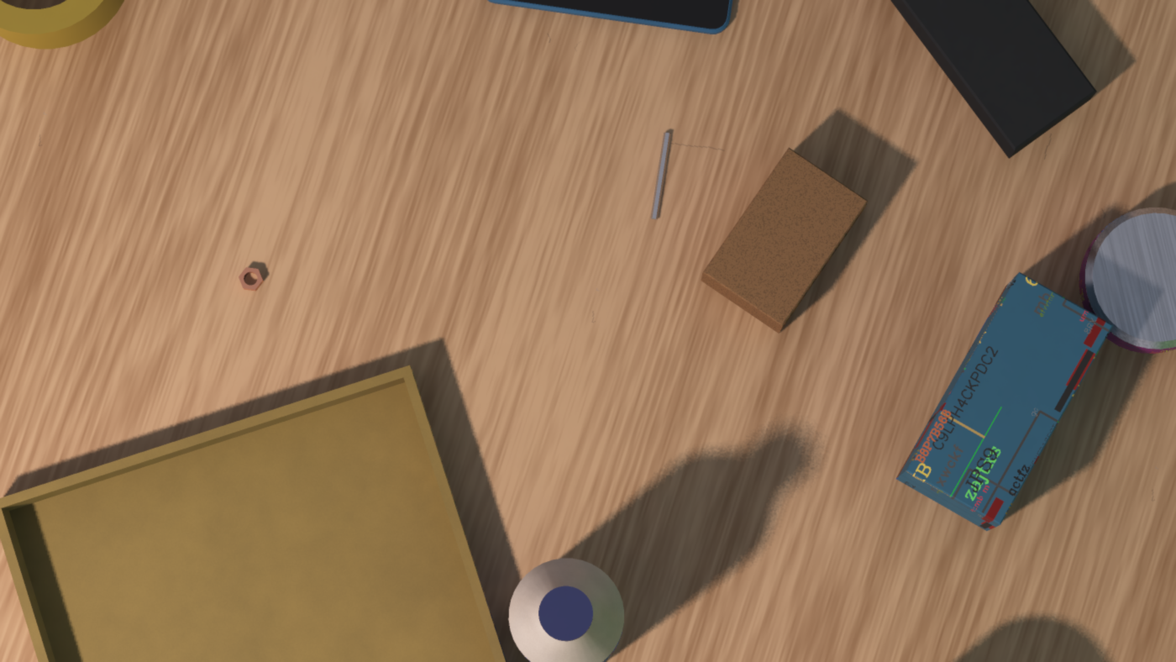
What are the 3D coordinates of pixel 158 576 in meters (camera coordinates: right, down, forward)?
(-0.257, 0.147, 2.124)

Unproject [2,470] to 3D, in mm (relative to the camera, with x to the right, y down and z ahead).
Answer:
(-351, 84, 2134)

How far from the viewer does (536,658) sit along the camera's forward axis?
1995 millimetres

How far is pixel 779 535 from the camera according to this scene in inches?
83.81

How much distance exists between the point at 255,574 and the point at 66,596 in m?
0.114

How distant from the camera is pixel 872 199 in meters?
2.150

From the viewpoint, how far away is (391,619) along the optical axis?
6.958 feet

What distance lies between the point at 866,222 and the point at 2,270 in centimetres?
52.3

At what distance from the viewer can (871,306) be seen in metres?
2.144

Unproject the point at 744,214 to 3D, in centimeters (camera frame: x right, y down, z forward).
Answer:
(9.3, -6.9, 210.7)

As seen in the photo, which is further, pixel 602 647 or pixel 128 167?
pixel 128 167

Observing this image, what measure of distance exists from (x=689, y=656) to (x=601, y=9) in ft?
1.292

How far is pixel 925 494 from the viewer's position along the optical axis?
212.3cm

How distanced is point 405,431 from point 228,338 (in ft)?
0.397

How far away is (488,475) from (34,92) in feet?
1.184

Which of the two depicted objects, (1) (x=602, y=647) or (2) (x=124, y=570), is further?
(2) (x=124, y=570)

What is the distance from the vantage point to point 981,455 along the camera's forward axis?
206.0 centimetres

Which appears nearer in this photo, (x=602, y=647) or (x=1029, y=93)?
(x=602, y=647)

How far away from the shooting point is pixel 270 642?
6.954 feet

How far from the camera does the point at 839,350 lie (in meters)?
2.141

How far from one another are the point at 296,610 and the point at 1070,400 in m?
0.475
